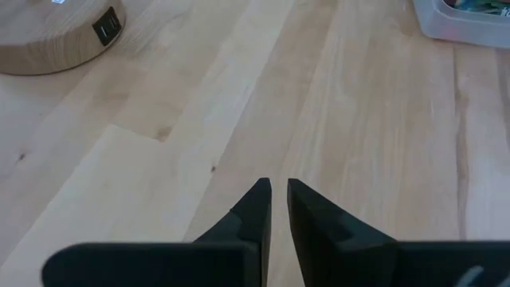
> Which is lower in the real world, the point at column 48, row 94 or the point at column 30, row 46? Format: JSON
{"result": "point at column 48, row 94"}
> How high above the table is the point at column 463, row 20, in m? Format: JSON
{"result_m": 0.029}
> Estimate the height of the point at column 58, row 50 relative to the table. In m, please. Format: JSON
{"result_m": 0.021}
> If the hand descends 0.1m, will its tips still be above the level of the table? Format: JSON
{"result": false}
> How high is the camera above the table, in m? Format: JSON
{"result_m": 0.184}
